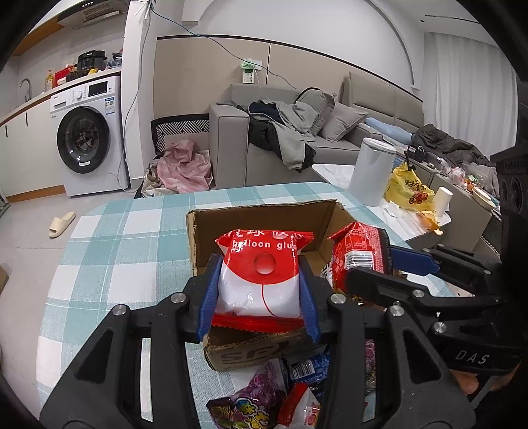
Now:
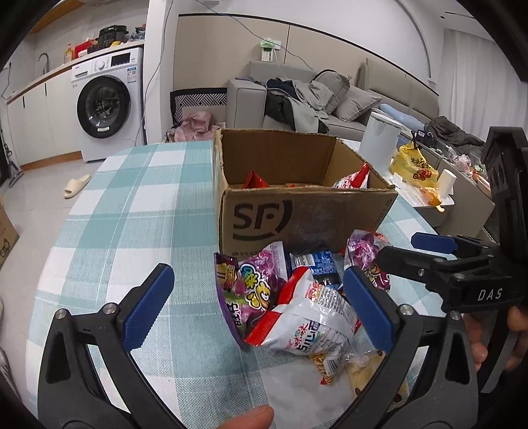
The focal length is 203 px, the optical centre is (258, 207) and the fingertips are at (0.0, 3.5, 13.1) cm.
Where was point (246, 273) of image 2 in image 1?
[242, 404]
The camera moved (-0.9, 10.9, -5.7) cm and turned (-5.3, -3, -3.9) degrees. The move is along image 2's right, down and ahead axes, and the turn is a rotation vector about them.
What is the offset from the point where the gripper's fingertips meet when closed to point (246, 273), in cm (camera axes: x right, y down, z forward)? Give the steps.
Same point in image 1: (242, 404)
Lens distortion: too large to triangulate
Depth by eye ≈ 20.0 cm
Right of the camera ≈ -1.3 cm
Down from the camera ≈ 6.7 cm
Offset = (right, down, depth) − fingertips = (-1.3, 6.7, 20.0) − (0.0, 3.5, 13.1) = (-1.3, 3.2, 6.9) cm
Is that point where the fingertips would close? no
